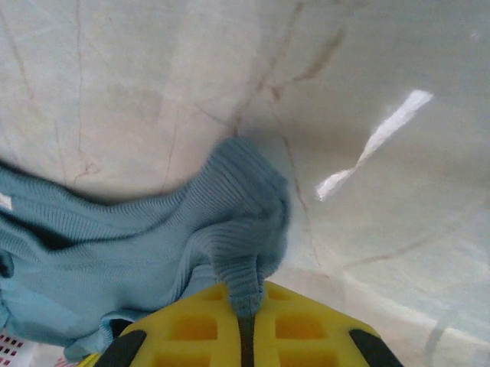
the blue cloth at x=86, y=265 ahead of fingertips along the gripper's pointing direction: 6 centimeters.
the blue cloth sideways correction: Left: 9 centimeters.
